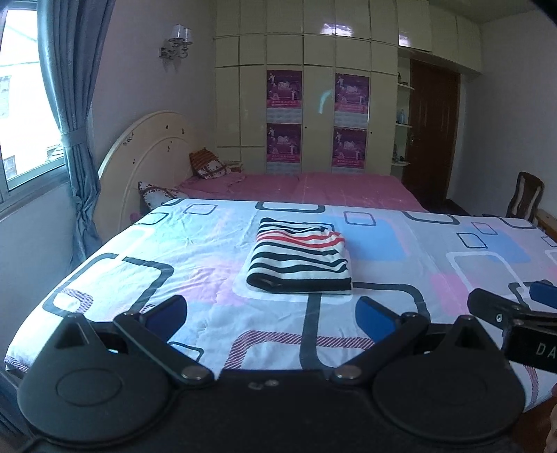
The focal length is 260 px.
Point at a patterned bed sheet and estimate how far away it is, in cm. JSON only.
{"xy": [174, 250], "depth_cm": 62.9}
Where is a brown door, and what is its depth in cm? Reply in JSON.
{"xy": [432, 132], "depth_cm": 281.3}
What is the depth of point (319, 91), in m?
2.40
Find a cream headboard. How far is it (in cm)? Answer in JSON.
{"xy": [146, 156], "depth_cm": 140.5}
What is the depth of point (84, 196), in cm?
93.7
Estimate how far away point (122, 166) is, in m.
1.18
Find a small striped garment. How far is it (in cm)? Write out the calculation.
Pixel: (300, 258)
Edge pixels: (251, 253), (350, 265)
Size in pixels = sqrt((350 - 251)^2 + (265 - 253)^2) = 100 px
True size: about 20.8 cm
Distance from the camera = focal length * true size / size in pixels = 260 * 20.8 / 100 = 54.1 cm
